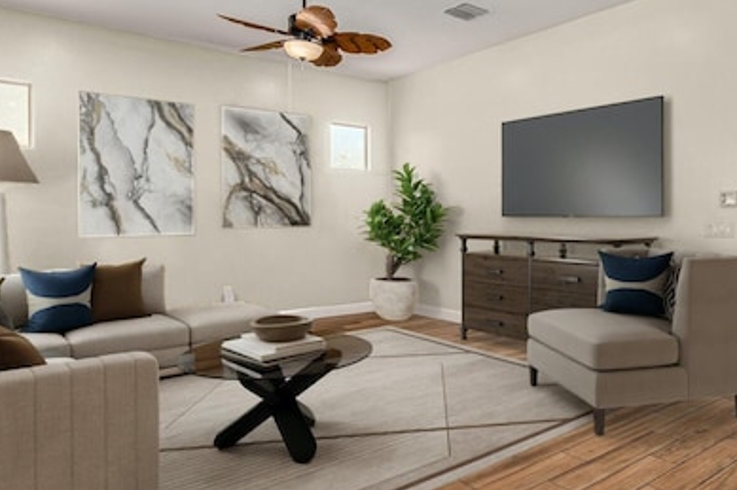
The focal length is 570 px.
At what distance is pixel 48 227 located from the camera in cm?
497

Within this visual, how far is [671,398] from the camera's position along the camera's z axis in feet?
9.54

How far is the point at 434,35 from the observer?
16.3 ft

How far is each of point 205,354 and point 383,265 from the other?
13.0 feet

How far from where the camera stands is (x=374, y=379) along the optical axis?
13.0ft

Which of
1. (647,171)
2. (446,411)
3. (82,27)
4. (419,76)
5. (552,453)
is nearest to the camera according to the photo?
(552,453)

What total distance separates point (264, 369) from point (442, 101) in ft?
13.6

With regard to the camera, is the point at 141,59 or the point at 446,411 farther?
the point at 141,59

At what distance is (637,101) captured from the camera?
4.02m

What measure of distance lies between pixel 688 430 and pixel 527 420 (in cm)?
84

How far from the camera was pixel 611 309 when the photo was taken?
3352mm

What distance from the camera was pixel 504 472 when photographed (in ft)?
8.32

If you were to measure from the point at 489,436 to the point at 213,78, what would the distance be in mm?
4313

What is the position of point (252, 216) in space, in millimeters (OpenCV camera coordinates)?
(-1125, -303, 5909)

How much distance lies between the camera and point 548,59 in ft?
15.6

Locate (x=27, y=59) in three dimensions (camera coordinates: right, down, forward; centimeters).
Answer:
(-268, -150, 483)

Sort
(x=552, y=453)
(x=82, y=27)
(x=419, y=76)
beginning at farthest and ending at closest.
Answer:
(x=419, y=76), (x=82, y=27), (x=552, y=453)

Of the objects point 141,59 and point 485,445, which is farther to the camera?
point 141,59

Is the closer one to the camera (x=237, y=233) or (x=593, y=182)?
(x=593, y=182)

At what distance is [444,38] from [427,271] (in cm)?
253

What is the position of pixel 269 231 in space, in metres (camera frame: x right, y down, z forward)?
(-0.98, -0.15, 6.03)

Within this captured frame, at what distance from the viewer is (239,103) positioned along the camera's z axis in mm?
5793

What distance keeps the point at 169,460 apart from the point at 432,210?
3717mm
